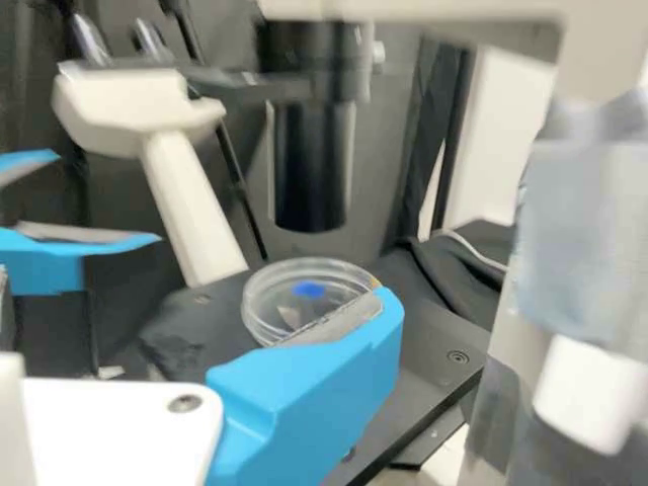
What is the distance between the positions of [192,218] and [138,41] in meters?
0.190

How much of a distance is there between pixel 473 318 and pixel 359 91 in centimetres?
46.3

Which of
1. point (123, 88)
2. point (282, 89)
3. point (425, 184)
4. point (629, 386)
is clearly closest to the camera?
point (629, 386)

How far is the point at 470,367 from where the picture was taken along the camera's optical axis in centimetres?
26.0

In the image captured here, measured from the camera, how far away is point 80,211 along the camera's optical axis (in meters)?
0.773

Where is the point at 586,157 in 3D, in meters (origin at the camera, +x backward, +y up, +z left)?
(-0.108, 0.021, -0.063)

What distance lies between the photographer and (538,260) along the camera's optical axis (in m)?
0.120

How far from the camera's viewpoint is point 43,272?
9.99 inches

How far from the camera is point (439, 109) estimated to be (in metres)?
0.944

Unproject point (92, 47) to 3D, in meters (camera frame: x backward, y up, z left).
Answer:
(-0.376, 0.165, 0.198)

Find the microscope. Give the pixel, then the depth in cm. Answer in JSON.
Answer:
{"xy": [186, 197], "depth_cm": 36.8}

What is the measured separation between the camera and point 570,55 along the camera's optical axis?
0.121 m

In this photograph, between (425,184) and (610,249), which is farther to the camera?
(425,184)

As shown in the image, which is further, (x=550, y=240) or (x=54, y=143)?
(x=54, y=143)

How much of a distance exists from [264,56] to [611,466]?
20.2cm

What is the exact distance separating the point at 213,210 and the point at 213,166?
60.7 cm

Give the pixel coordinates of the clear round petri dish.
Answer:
(281, 305)

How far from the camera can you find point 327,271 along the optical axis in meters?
0.323

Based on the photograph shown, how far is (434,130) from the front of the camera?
3.153 feet
